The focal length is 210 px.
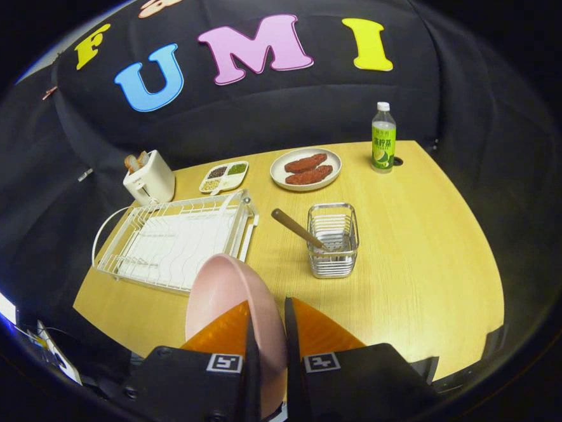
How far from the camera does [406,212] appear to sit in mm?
375

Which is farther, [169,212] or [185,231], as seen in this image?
[169,212]

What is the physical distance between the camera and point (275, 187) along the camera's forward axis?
1.794 feet

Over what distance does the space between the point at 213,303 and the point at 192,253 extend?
0.824ft

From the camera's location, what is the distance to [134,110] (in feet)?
1.920

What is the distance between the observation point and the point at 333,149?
660 mm

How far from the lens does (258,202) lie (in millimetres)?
516

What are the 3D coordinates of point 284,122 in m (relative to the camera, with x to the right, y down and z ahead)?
(0.013, -0.358, 0.678)

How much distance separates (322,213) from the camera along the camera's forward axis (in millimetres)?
428

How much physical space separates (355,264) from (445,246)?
0.601 feet

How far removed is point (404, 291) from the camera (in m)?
0.254

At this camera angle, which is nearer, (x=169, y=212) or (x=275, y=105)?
(x=169, y=212)

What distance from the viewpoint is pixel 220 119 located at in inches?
26.08

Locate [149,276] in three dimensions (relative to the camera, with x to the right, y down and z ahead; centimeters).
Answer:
(-30.8, 17.5, 39.4)

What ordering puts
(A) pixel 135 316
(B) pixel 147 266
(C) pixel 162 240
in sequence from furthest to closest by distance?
1. (C) pixel 162 240
2. (B) pixel 147 266
3. (A) pixel 135 316

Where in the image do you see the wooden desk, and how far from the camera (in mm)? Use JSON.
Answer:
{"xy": [423, 265], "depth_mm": 276}

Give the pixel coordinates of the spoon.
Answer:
(298, 227)

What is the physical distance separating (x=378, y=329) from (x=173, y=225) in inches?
21.14

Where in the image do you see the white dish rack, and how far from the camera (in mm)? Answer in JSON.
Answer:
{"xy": [174, 241], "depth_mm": 463}

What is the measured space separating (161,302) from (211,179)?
437 millimetres

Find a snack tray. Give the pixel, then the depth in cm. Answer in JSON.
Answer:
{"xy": [224, 176], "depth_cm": 60.8}

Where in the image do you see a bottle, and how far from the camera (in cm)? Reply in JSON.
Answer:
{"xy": [384, 138], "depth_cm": 41.6}

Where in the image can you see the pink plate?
(225, 298)
